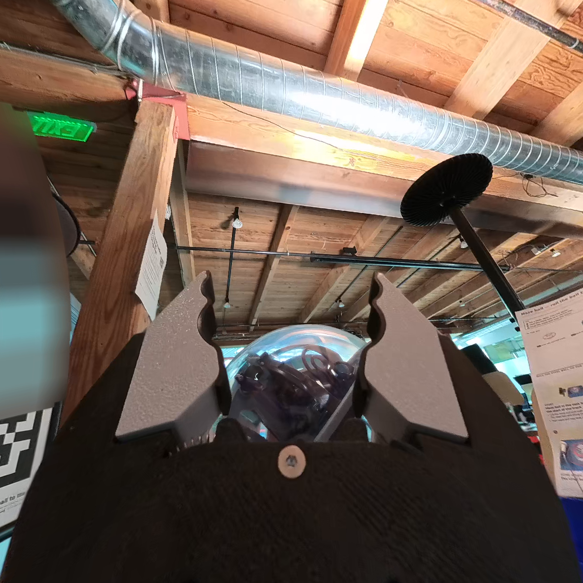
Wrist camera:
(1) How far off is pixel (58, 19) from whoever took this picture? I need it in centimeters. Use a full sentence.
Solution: Relative to the camera, pixel (58, 19) sits at a depth of 155.9cm.
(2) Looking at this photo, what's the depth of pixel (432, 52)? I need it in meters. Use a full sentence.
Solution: Pixel (432, 52) lies at roughly 1.977m from the camera.
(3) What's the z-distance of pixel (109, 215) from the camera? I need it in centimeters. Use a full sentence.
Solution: In this image, the depth of pixel (109, 215) is roughly 103.4cm.
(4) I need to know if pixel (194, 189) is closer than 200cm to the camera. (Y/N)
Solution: Y
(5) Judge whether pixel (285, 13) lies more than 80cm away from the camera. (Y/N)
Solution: Y
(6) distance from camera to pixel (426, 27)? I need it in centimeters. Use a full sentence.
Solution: The camera is separated from pixel (426, 27) by 184.0cm.
